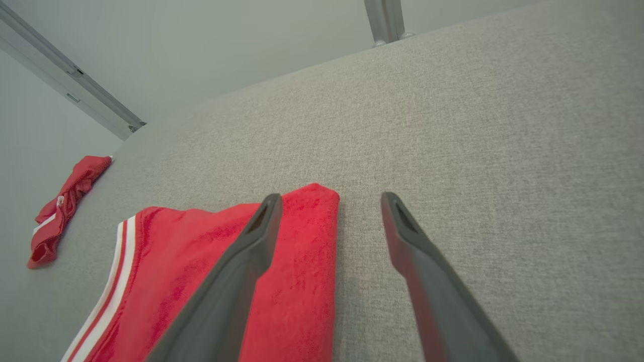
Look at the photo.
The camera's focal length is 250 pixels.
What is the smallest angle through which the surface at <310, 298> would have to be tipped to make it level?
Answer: 12°
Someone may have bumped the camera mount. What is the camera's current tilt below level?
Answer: 48°
